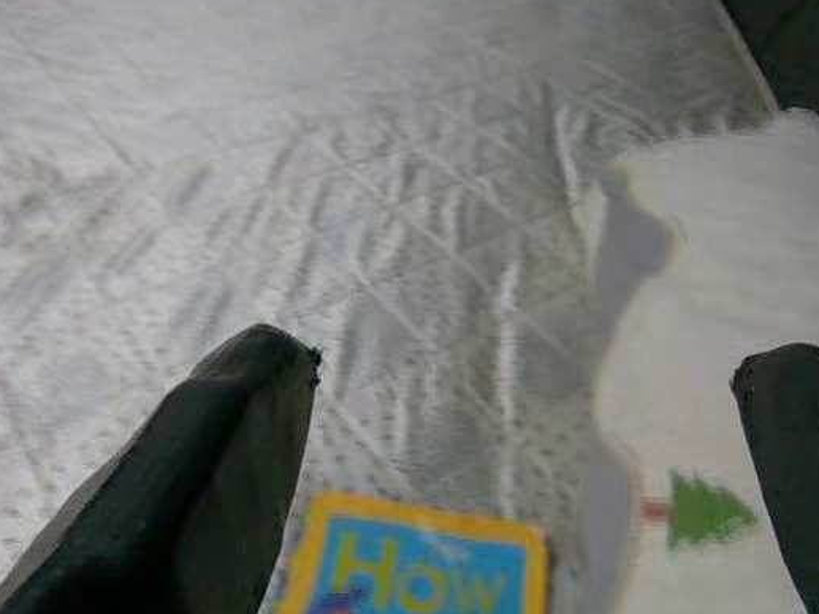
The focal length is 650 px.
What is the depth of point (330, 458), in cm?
46.8
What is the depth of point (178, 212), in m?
0.651
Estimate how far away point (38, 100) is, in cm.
78.8
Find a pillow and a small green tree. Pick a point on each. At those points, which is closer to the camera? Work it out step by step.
Pillow: pixel (803, 228), depth: about 42.8 cm
Small green tree: pixel (708, 513), depth: about 32.4 cm
Depths: 32.4 < 42.8
Closer: small green tree
